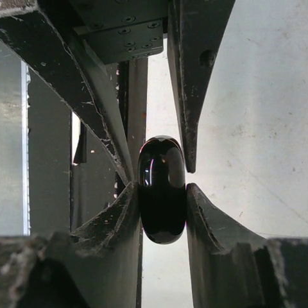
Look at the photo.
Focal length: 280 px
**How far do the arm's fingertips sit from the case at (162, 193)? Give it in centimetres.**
2.2cm

